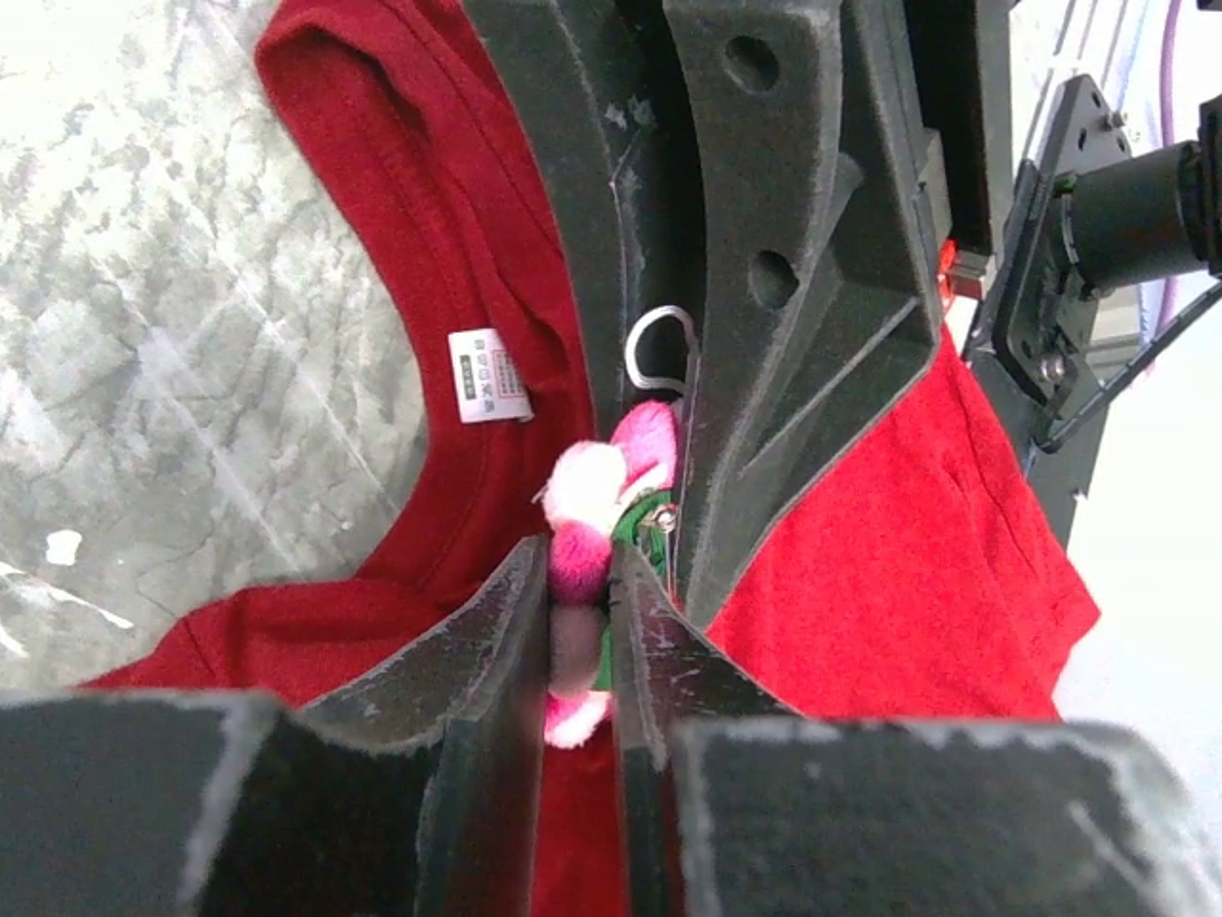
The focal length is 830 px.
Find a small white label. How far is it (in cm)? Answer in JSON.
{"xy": [493, 400], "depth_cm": 22.5}
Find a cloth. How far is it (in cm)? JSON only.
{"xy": [909, 610], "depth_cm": 33.4}
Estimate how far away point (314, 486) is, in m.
0.204
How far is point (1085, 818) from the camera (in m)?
0.031
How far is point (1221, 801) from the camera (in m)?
0.529
